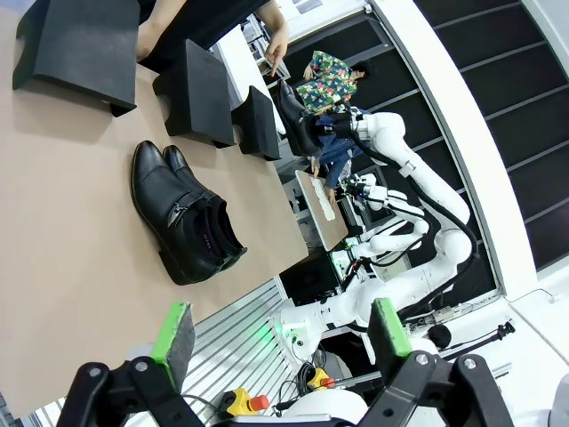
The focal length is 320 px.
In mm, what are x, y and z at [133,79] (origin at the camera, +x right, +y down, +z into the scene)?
(-267, -247, 494)

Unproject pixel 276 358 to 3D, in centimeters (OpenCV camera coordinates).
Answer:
(-2.6, 46.1, 100.1)

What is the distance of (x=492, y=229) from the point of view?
4064 millimetres

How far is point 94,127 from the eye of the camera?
46.8 centimetres

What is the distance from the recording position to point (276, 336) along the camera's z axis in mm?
1058

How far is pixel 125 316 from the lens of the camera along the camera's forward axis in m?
0.40

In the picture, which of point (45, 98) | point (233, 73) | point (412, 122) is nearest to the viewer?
point (45, 98)

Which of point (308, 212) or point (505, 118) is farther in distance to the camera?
point (505, 118)

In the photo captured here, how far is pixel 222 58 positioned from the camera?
1245 millimetres

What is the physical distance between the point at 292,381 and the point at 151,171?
0.86 m

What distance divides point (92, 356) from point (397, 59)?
553.5 centimetres

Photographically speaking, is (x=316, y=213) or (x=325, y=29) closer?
(x=316, y=213)

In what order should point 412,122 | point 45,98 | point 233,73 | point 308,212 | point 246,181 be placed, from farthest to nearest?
point 412,122 > point 308,212 > point 233,73 > point 246,181 > point 45,98

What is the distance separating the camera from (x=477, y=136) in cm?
406.8

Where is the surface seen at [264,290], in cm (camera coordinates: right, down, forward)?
(-6.9, 25.5, 112.5)

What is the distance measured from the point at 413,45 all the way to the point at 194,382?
17.242ft

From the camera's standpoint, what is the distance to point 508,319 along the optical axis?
342.3 centimetres

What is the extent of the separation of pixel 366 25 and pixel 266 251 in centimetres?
518.9

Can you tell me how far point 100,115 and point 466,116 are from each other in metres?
4.91

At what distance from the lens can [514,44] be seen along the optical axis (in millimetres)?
3563

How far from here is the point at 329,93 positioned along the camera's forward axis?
3153 millimetres

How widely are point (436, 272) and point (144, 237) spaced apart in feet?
2.94

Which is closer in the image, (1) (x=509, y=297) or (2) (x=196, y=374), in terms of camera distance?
(2) (x=196, y=374)
